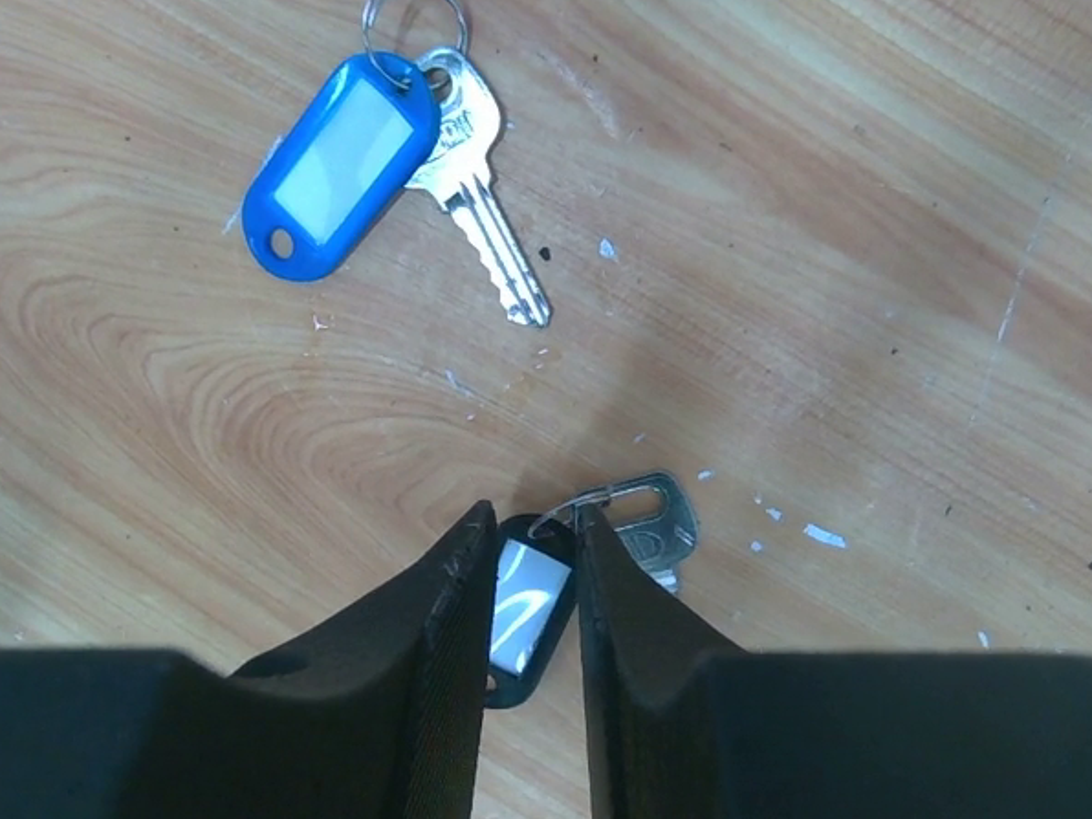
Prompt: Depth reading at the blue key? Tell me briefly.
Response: The depth is 144 millimeters.

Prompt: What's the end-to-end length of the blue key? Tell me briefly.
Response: About 48 millimeters.

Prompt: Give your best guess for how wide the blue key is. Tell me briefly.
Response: Close to 23 millimeters.

